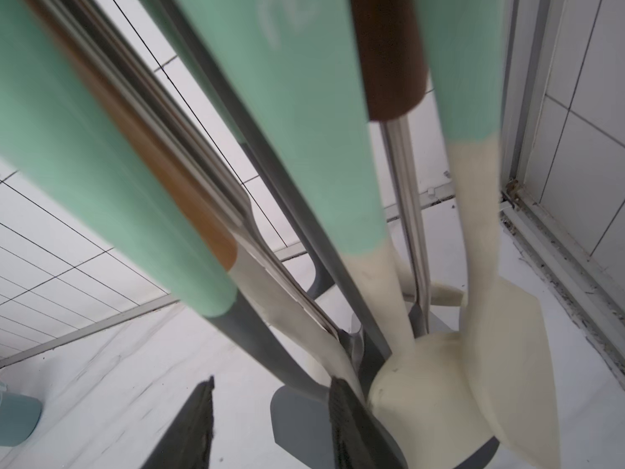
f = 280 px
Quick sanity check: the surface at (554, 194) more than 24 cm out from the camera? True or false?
True
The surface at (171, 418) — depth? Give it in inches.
About 14.5 in
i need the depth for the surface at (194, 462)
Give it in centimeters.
About 6.7 cm
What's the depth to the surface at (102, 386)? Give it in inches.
About 17.3 in
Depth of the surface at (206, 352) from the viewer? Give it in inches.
About 16.1 in
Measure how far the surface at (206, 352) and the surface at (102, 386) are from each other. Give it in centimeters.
About 22.2 cm
